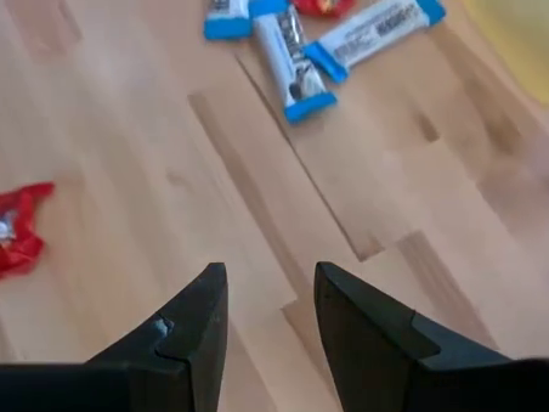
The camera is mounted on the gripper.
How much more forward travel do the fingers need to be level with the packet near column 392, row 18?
19.3 centimeters
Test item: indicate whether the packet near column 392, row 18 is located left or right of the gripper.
right
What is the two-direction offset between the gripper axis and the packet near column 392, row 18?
right by 8.9 centimeters, up by 8.6 centimeters
